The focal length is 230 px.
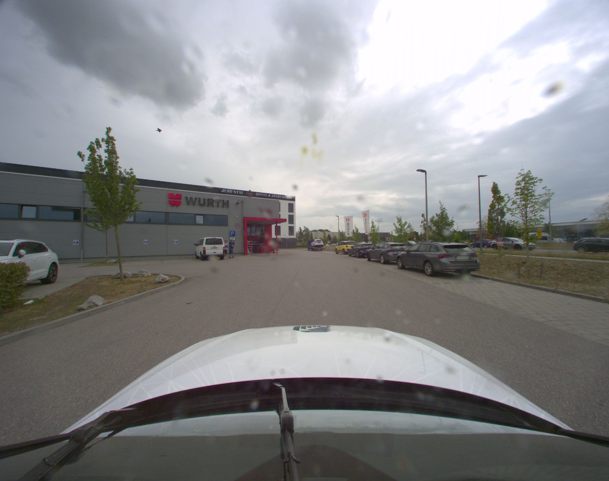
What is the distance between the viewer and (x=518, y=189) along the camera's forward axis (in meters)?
12.1

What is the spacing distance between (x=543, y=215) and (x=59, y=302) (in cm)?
1925

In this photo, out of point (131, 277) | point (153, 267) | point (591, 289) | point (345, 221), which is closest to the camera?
point (591, 289)

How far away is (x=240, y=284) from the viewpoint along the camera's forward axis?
814 cm

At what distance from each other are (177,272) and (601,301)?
49.9 ft

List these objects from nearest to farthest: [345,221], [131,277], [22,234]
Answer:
1. [131,277]
2. [22,234]
3. [345,221]

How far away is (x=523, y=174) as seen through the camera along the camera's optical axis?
39.9 ft

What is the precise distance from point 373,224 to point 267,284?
28.4 meters

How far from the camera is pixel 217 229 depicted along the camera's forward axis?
81.9 ft

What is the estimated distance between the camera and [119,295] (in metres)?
6.73

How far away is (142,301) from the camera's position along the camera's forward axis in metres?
5.97

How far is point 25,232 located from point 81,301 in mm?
19312

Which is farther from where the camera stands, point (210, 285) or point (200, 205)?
point (200, 205)

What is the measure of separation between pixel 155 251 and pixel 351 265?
18894mm

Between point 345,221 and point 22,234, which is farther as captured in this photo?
point 345,221

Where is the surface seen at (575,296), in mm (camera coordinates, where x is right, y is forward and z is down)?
(6850, 5841, 1439)

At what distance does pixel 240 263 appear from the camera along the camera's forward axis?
1678cm

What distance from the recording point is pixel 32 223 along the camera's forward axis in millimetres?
17649

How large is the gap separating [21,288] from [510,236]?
217 feet

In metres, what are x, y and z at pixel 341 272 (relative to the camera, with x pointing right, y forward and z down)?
(1.58, 11.07, 1.61)

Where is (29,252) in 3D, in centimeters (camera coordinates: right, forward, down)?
(-912, 744, 43)

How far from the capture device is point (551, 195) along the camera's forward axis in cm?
1206

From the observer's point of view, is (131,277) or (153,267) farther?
(153,267)
